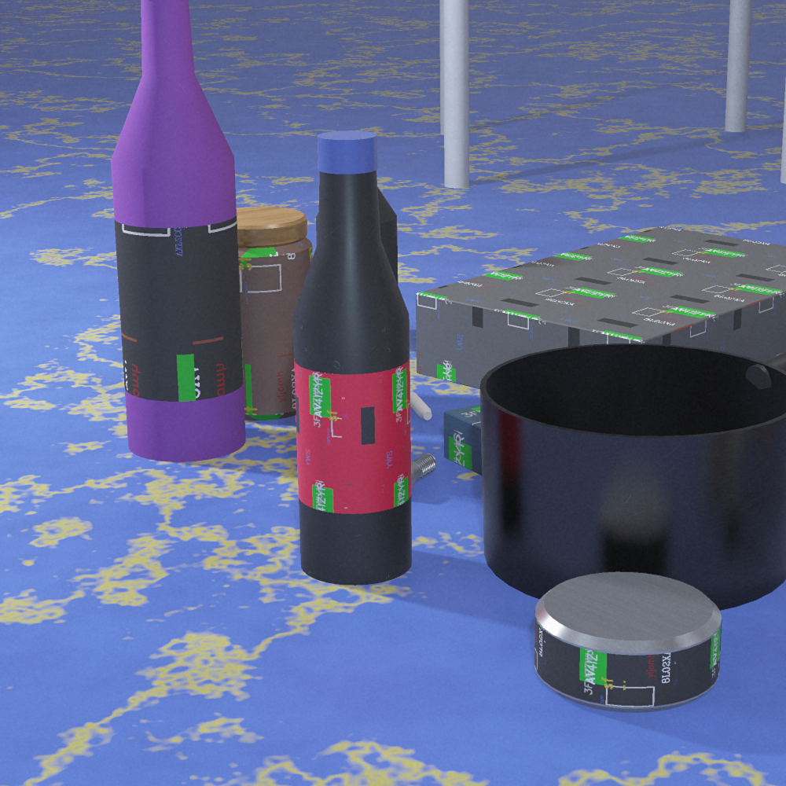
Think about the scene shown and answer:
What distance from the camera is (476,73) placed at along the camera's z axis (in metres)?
2.993

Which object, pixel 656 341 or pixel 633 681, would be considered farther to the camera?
pixel 656 341

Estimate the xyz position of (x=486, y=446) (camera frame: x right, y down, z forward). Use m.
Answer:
(0.049, 0.028, 0.924)

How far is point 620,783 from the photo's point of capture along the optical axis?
0.727 m

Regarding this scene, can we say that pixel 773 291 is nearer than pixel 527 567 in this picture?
No

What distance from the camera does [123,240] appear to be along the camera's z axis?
42.82 inches

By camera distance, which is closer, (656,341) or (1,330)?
(656,341)

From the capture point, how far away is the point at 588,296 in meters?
1.260

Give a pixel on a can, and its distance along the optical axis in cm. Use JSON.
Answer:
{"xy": [627, 641], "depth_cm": 77.5}

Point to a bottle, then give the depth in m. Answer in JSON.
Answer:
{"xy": [352, 382], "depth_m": 0.892}

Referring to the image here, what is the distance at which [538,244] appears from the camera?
5.597ft

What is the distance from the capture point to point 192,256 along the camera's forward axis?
1079mm

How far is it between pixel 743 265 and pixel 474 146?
96.0cm

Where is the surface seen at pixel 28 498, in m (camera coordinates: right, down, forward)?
(-0.217, 0.063, 1.056)

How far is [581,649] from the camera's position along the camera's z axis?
30.73 inches

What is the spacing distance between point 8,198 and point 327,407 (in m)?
1.165

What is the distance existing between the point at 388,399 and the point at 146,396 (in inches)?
10.08

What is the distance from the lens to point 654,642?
775 mm

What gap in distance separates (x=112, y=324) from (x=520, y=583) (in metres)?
0.625
